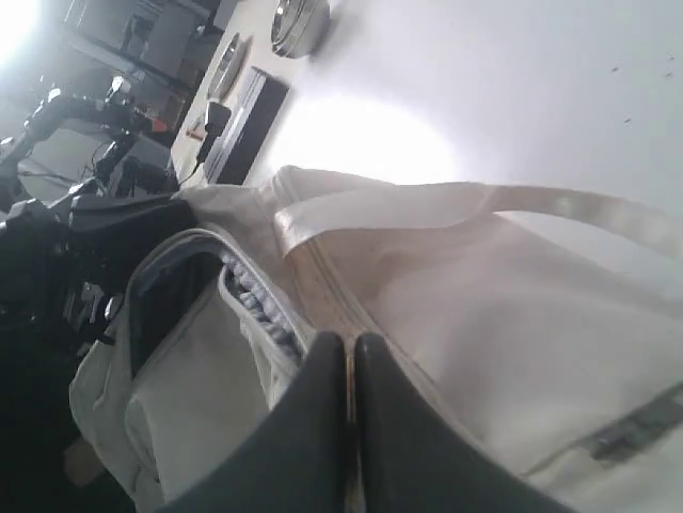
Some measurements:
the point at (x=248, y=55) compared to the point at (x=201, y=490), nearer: the point at (x=201, y=490)
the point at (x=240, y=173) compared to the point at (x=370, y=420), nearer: the point at (x=370, y=420)
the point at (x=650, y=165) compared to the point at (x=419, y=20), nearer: the point at (x=650, y=165)
